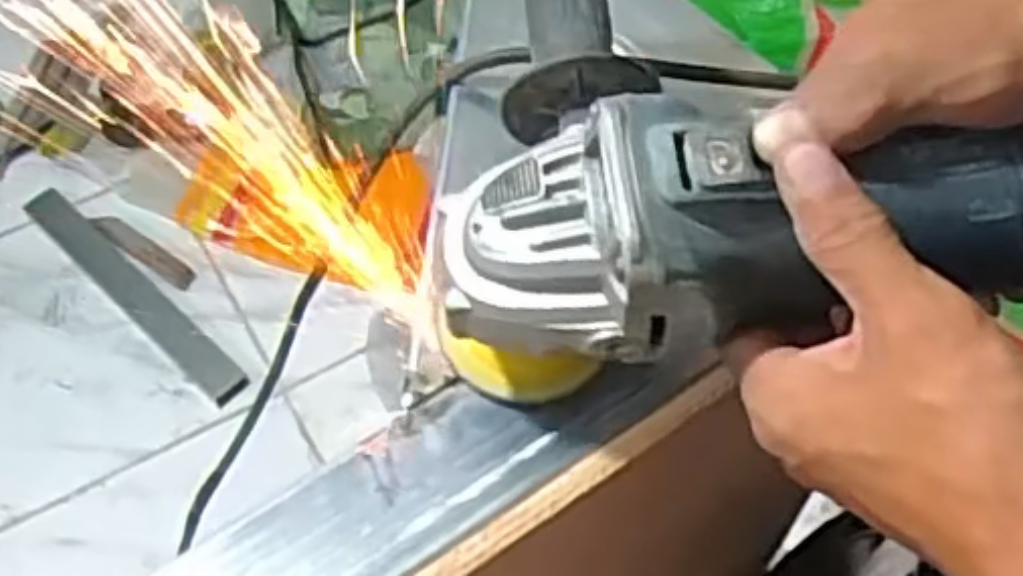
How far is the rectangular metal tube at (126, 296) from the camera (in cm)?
140.5
